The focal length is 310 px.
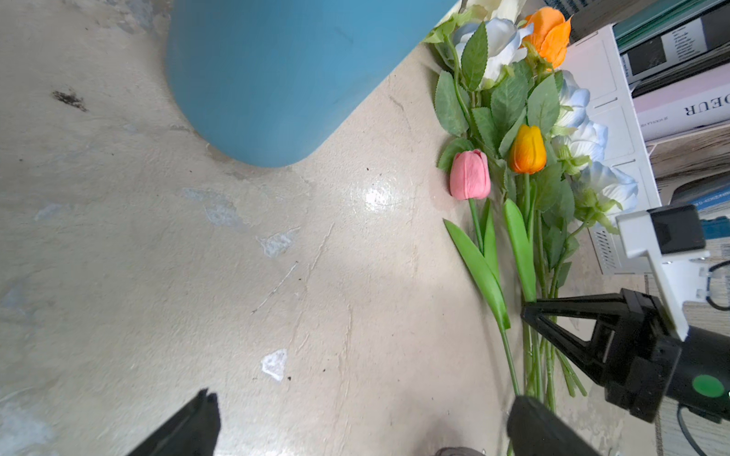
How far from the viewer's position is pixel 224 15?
10.9 centimetres

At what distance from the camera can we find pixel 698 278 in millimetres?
221

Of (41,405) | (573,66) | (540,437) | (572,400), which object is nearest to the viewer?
(540,437)

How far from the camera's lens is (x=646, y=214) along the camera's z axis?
230 mm

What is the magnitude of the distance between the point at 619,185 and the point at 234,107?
45.4 centimetres

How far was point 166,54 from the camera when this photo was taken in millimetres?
166

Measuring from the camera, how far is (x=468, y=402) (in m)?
0.277

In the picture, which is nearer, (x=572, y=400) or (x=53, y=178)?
(x=53, y=178)

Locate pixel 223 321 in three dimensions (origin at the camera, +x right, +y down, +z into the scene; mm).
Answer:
(-80, 50, 174)

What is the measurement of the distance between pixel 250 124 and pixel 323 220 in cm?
8.4

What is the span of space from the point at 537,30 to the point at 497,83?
13.2cm

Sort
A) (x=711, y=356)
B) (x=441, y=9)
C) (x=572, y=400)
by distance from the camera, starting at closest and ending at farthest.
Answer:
(x=441, y=9)
(x=711, y=356)
(x=572, y=400)

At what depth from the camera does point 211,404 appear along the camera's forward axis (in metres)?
0.091

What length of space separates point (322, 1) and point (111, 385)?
0.581ft

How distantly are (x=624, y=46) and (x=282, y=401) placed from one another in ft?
1.743

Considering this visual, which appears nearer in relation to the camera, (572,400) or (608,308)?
(608,308)

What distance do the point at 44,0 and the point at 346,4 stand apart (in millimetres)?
166

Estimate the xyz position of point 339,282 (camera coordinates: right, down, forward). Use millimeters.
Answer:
(-18, 37, 219)

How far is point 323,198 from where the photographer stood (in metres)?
0.221

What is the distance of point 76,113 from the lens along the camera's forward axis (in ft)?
0.498

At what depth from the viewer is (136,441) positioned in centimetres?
14.6

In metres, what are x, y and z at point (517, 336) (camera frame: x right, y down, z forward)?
(0.167, 0.111, 0.334)

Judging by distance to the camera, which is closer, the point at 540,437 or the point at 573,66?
the point at 540,437
